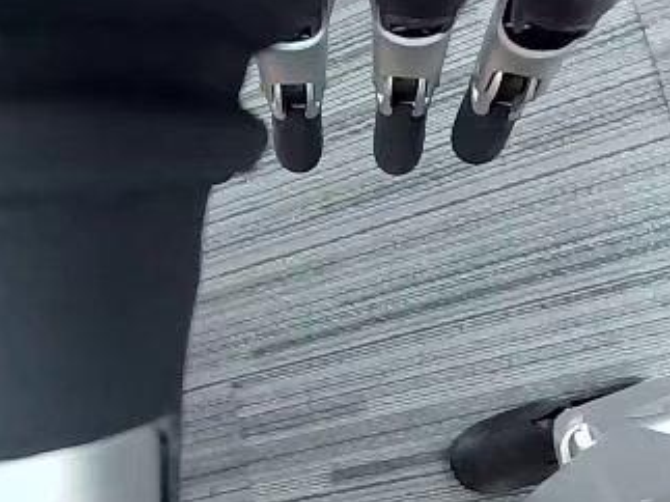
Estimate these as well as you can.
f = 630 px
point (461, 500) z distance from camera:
58.3 centimeters.
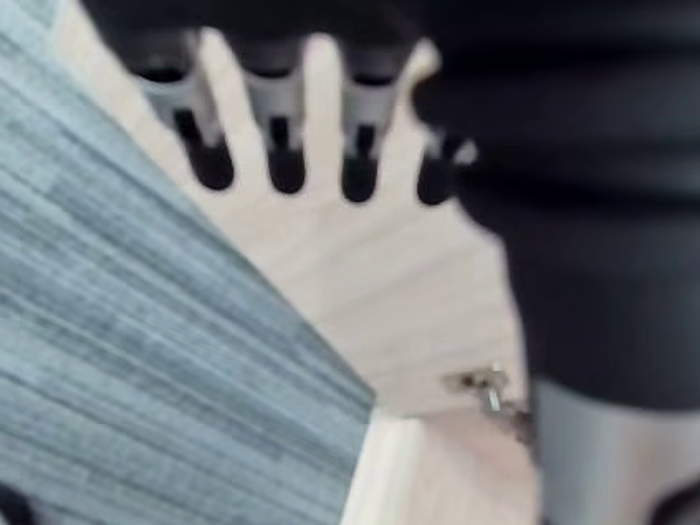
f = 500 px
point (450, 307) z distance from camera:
36.0 centimeters.
